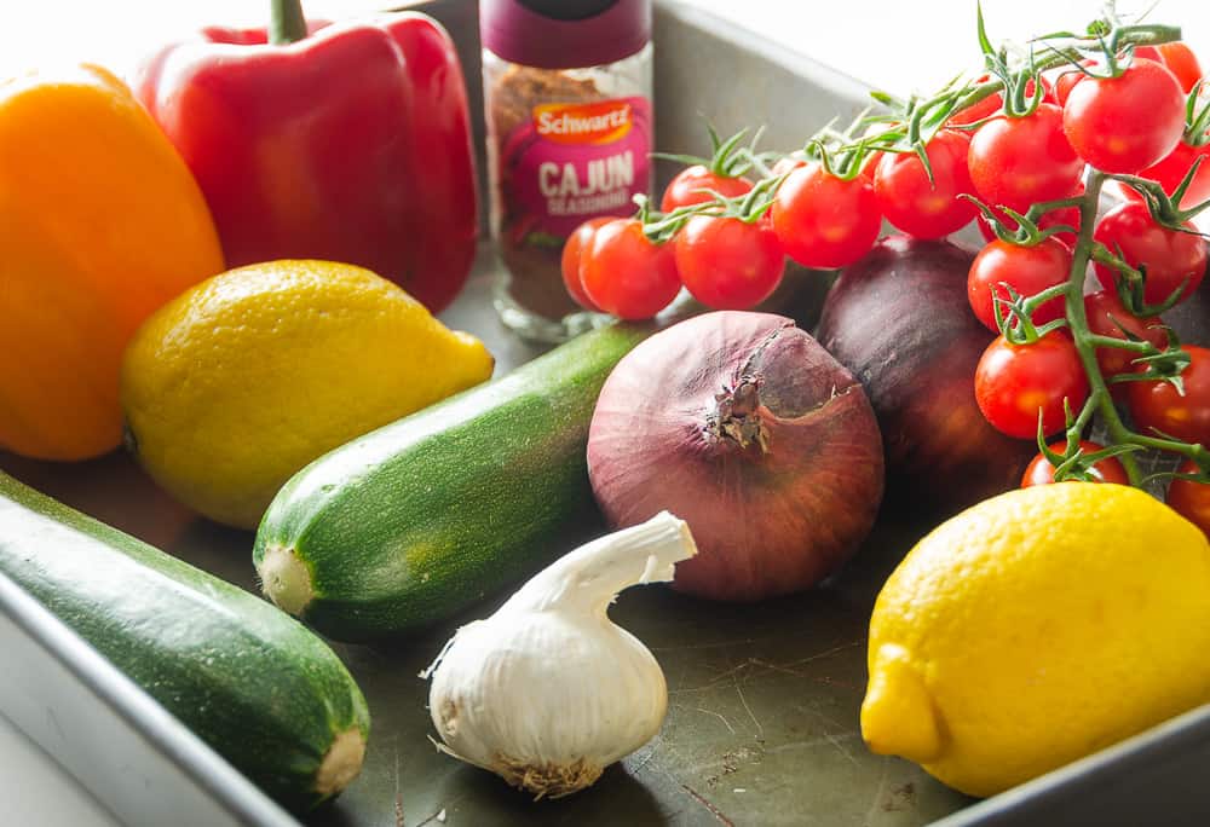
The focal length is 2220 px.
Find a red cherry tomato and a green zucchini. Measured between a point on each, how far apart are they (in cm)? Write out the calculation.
Red cherry tomato: pixel (1125, 117), depth ≈ 50.6 cm
Green zucchini: pixel (442, 498), depth ≈ 55.0 cm
Offset across the image ≈ 18.2 cm
Depth offset = 55.0 − 50.6 = 4.4 cm
Straight-line distance = √(offset across the image² + depth offset²) = √(18.2² + 4.4²) = 18.7 cm
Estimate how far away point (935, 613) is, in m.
0.474
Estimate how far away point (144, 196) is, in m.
0.615
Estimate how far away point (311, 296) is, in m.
0.580
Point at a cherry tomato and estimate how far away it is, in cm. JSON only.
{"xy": [1024, 160], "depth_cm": 52.8}
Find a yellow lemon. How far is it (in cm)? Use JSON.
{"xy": [281, 377], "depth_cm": 56.9}
